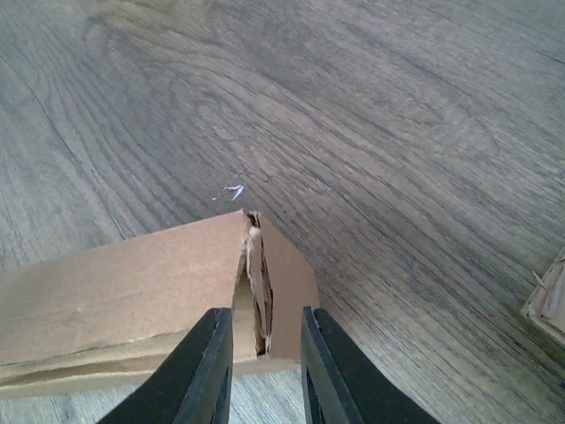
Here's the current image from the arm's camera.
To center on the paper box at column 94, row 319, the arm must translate left.
